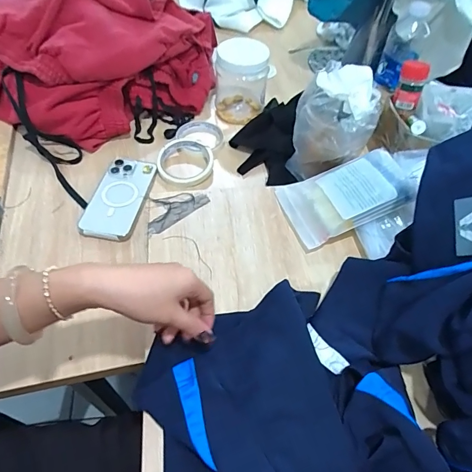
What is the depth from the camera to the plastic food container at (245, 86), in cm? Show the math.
Opposite edges: (242, 37), (242, 125)
True size parallel to the image plane ~ 16.4 cm
Apparent size = 125 - 37 = 88 px
Focal length ~ 380 px
Distance from the camera = focal length * true size / apparent size = 380 * 16.4 / 88 = 70.8 cm
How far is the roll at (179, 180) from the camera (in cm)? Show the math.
Opposite edges: (156, 163), (213, 163)
True size parallel to the image plane ~ 9.8 cm
Apparent size = 213 - 156 = 57 px
Distance from the camera = focal length * true size / apparent size = 380 * 9.8 / 57 = 65.3 cm
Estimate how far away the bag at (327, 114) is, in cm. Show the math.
Opposite edges: (333, 62), (333, 167)
True size parallel to the image plane ~ 15.1 cm
Apparent size = 167 - 62 = 105 px
Distance from the camera = focal length * true size / apparent size = 380 * 15.1 / 105 = 54.6 cm
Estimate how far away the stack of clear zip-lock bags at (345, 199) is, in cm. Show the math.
Opposite edges: (289, 223), (401, 167)
True size parallel to the image plane ~ 17.7 cm
Apparent size = sqrt((401 - 289)**2 + (223 - 167)**2) = 125 px
Distance from the camera = focal length * true size / apparent size = 380 * 17.7 / 125 = 53.8 cm
